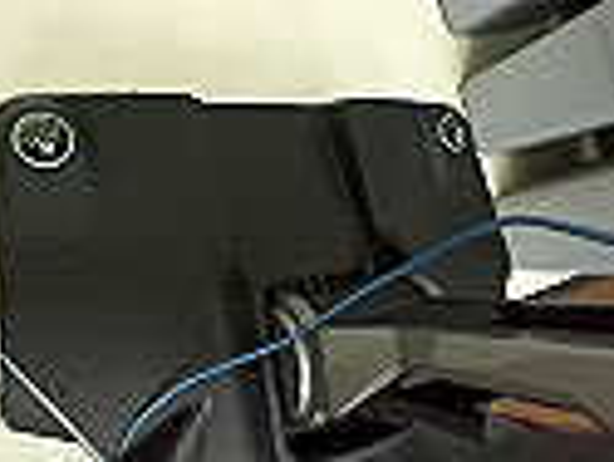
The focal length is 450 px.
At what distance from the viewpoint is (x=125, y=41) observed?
739mm

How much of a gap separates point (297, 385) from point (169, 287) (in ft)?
0.51

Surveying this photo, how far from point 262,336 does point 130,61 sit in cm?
56.9

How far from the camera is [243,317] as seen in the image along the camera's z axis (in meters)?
0.44

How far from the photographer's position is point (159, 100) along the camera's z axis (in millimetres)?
472

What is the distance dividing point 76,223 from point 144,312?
108 millimetres

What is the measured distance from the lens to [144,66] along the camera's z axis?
750 millimetres

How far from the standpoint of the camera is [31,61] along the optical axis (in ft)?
2.18

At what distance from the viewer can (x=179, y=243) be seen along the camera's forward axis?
0.45 m

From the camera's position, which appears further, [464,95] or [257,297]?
[464,95]

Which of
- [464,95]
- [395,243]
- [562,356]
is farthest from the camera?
[464,95]

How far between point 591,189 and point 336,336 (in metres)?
0.73

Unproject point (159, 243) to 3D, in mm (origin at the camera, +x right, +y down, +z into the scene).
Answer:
(-148, 12, 438)

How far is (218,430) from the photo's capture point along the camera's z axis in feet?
1.36

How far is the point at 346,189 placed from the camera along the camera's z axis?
0.60m

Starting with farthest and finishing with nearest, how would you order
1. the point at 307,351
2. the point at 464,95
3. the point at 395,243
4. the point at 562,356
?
the point at 464,95
the point at 395,243
the point at 307,351
the point at 562,356

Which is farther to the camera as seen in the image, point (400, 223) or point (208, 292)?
point (400, 223)

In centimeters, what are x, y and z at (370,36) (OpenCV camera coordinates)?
(13.5, -41.6, 96.6)

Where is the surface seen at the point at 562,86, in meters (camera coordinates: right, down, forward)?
(0.474, -0.271, 0.867)

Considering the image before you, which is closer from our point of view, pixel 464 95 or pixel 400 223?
pixel 400 223

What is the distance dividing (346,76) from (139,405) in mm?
764

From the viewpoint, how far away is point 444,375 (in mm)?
277

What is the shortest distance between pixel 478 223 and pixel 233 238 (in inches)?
14.82
